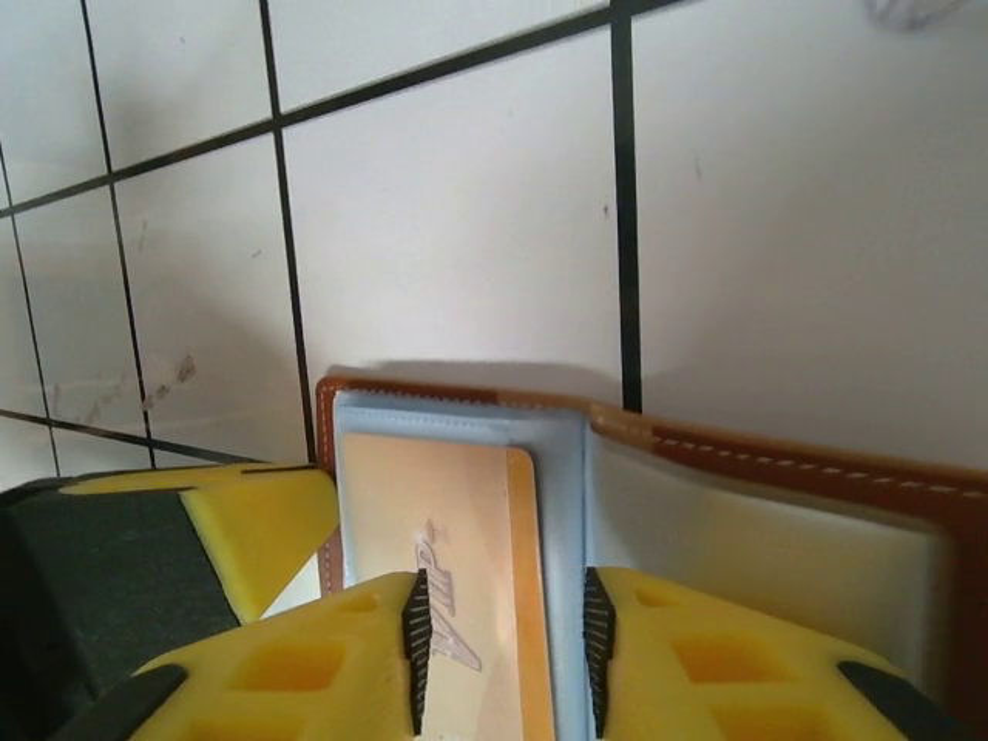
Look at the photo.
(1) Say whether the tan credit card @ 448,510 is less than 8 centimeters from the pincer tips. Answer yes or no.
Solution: yes
